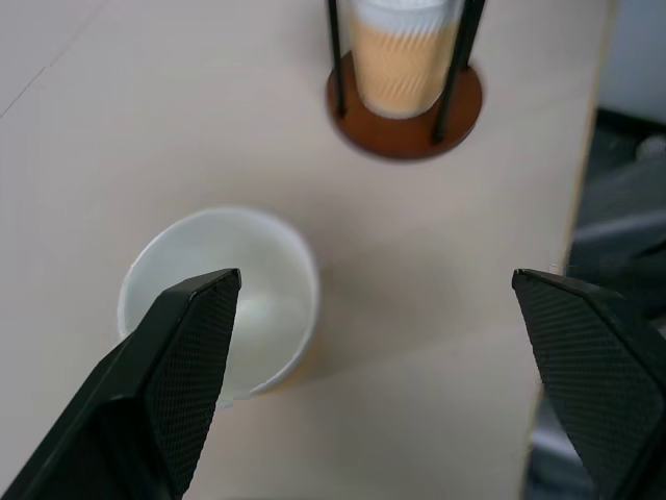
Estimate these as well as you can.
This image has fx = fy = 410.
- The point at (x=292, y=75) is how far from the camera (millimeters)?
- 298 mm.
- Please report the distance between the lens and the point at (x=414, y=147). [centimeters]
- 25.8 cm.
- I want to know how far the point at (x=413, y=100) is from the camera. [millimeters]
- 247 mm.
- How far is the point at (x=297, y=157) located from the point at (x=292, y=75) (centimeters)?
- 7.0 cm.
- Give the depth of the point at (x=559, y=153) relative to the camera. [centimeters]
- 25.6 cm.
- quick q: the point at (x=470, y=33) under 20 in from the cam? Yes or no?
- Yes.
